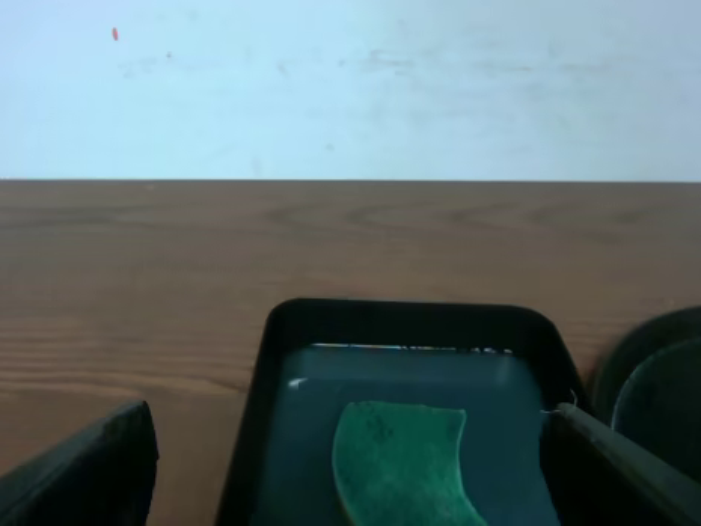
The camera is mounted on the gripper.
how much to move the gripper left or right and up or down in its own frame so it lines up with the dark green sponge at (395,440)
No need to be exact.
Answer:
The alignment correction needed for the dark green sponge at (395,440) in the gripper frame is 2 centimetres to the right and 12 centimetres down.
